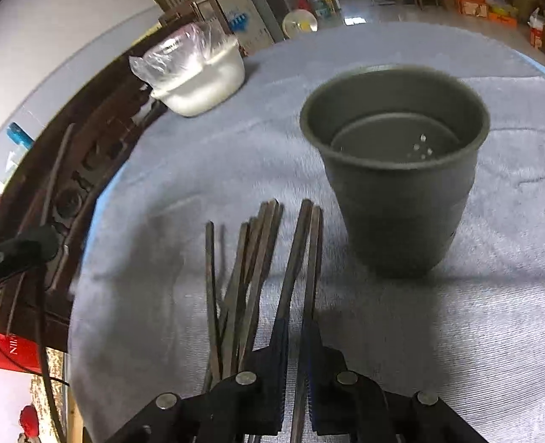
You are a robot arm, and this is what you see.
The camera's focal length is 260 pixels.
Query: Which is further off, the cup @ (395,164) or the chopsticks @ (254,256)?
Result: The chopsticks
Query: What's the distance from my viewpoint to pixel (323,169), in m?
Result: 0.22 m
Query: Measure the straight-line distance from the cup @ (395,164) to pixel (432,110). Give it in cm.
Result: 7 cm
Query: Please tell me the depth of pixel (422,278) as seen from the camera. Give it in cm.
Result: 14 cm
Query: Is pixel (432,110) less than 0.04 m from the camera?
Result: Nope
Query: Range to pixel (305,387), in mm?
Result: 126 mm
